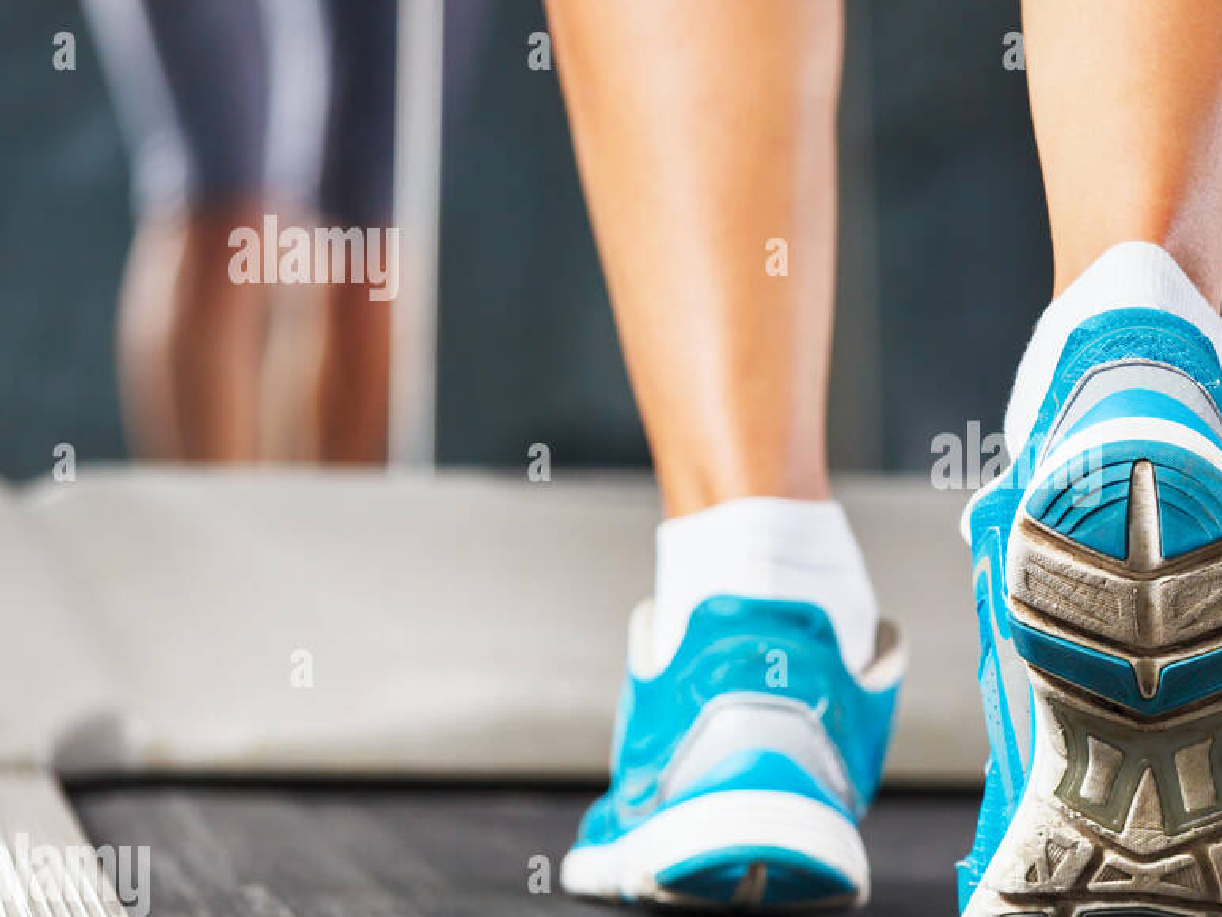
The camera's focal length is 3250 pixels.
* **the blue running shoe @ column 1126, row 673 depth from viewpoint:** 100.2 centimeters
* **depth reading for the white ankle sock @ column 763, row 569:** 113.0 centimeters
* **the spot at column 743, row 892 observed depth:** 110.0 centimeters
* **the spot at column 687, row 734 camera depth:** 111.1 centimeters
